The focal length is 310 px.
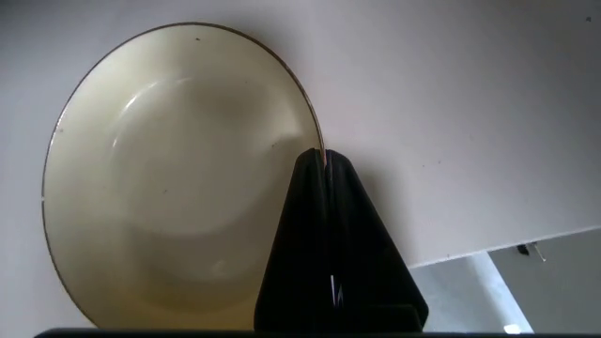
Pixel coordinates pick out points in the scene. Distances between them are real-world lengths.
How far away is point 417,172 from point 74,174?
0.177 metres

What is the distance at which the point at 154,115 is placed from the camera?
180mm

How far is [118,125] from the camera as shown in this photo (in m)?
0.180

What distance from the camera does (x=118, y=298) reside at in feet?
0.502

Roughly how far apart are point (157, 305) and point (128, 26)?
169mm

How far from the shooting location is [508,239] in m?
0.122

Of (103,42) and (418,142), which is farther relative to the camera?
(103,42)

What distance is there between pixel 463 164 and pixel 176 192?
0.480 feet

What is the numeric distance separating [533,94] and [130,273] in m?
0.213

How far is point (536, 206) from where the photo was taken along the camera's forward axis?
121 mm

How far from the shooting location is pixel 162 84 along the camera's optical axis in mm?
177

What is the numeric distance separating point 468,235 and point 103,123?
0.196 metres

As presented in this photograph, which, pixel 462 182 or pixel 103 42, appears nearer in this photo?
pixel 462 182

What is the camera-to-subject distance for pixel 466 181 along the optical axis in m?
0.127

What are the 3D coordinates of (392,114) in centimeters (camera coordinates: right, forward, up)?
(4.2, 13.9, 2.5)

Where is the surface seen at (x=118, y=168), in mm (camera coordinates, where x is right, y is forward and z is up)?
(-106, 179, 0)

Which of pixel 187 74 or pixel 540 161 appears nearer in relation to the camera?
pixel 540 161

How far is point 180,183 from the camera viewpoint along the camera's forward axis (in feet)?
0.572

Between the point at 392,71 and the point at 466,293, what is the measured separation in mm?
484

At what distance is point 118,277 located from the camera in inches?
6.29

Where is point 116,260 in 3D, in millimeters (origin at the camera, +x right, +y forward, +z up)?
(-98, 164, -49)
